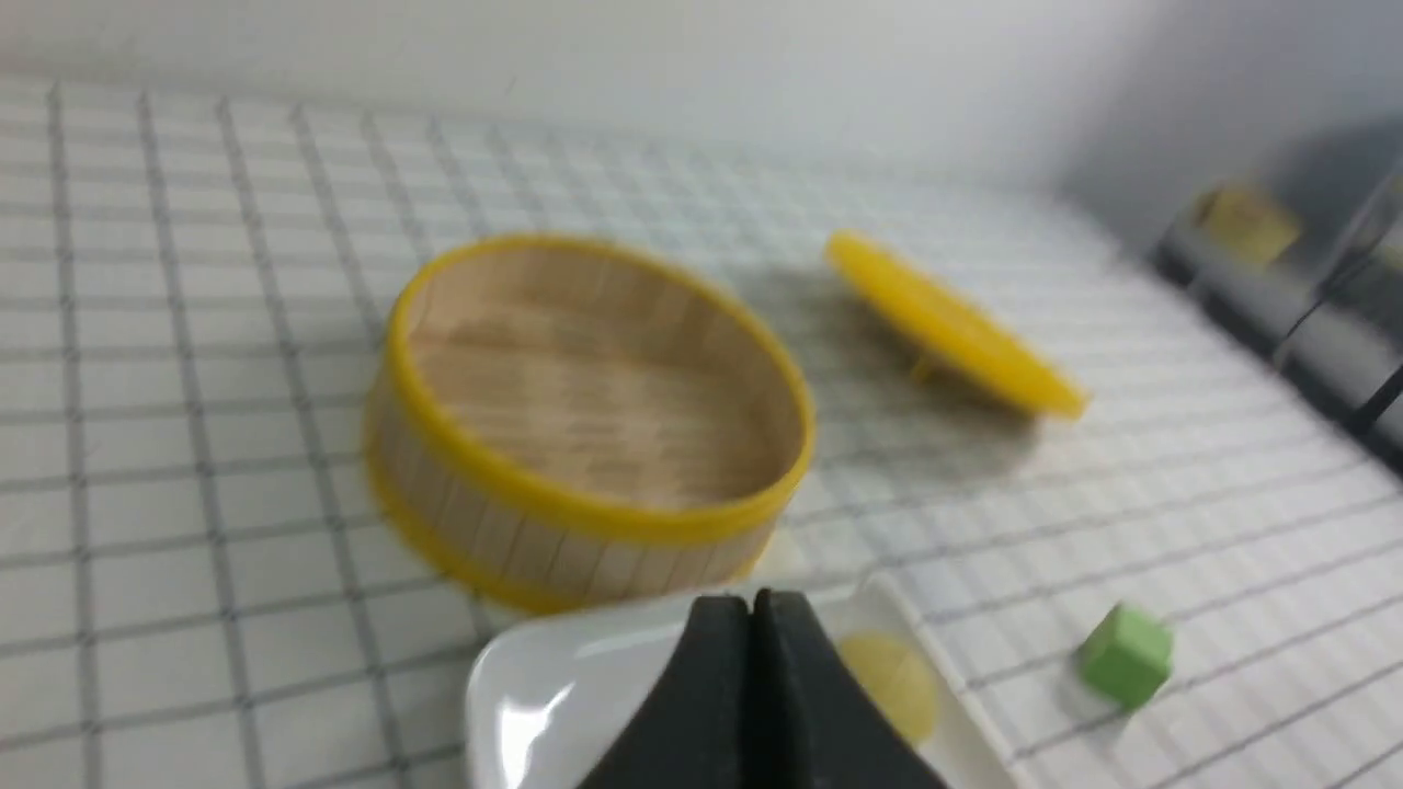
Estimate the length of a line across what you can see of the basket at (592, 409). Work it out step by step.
True size: about 20.0 cm
Edges: (379, 373), (792, 491)
Apparent size = sqrt((792 - 379)^2 + (491 - 373)^2) = 430 px
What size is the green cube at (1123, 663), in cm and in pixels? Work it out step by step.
True size: about 4.9 cm
Edges: (1104, 693), (1152, 619)
Apparent size = sqrt((1152 - 1104)^2 + (693 - 619)^2) = 88 px
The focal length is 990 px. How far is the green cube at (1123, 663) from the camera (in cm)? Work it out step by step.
Depth = focal length * true size / apparent size = 990 * 4.9 / 88 = 55.1 cm
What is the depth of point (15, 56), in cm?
64.0
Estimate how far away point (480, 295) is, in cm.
55.7
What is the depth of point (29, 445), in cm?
42.1
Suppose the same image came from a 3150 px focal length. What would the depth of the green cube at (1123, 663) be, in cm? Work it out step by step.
Depth = focal length * true size / apparent size = 3150 * 4.9 / 88 = 175.4 cm
